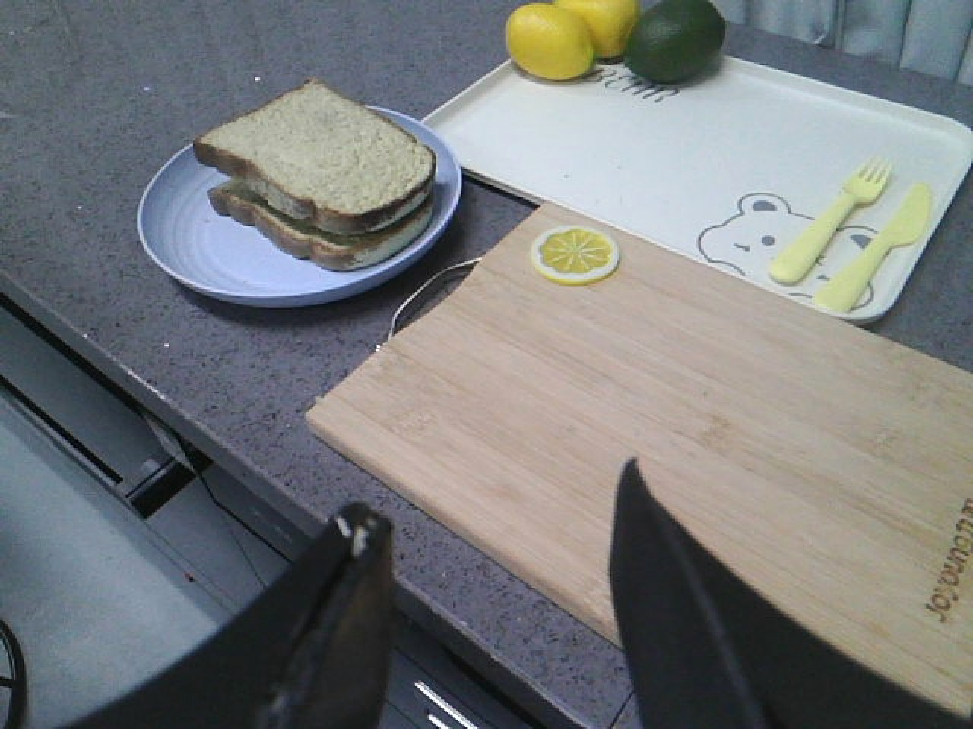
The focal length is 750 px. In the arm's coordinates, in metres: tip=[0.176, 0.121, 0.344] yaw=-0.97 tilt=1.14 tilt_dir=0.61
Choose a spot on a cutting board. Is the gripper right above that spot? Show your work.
Cutting board: at (684, 412)
Spot straight below the gripper: below the image
Error right in the image ≈ 0.097 m
Error up in the image ≈ 0.200 m
Image right, in the arm's axes = (cos(yaw), sin(yaw)) = (cos(-0.97), sin(-0.97)) = (0.565, -0.825)
Image up, in the arm's axes = (-sin(yaw), cos(yaw)) = (0.825, 0.565)
Move = error right × image right + error up × image up = 0.097 × (0.565, -0.825) + 0.200 × (0.825, 0.565) = (0.220, 0.033) m
Goal = tip + move = (0.176, 0.121) + (0.220, 0.033) = (0.396, 0.154) m
Distance to move = √(0.220² + 0.033²) = 0.222 m
Lined up (within 0.02 m)? 0.222 ≥ 0.02, so no
